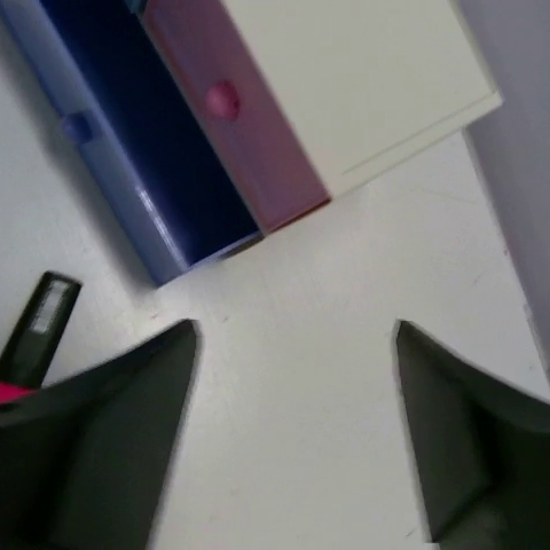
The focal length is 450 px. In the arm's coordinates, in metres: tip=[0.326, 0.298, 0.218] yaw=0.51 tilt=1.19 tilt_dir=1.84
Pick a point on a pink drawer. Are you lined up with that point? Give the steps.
Pink drawer: at (201, 45)
Spot straight below the gripper: (158, 359)
Gap right in the image ≈ -0.021 m (measured parallel to the ground, though from here the point appears right of the landing spot)
Gap up in the image ≈ 0.157 m
Image right, in the arm's axes = (cos(yaw), sin(yaw)) = (cos(0.51), sin(0.51)) = (0.873, 0.488)
Image up, in the arm's axes = (-sin(yaw), cos(yaw)) = (-0.488, 0.873)
Move = gap right × image right + gap up × image up = -0.021 × (0.873, 0.488) + 0.157 × (-0.488, 0.873) = (-0.095, 0.127) m
New position = tip + move = (0.326, 0.298) + (-0.095, 0.127) = (0.231, 0.425) m
Distance to move = √((-0.095)² + 0.127²) = 0.159 m
Lined up (within 0.02 m)? 0.159 ≥ 0.02, so no
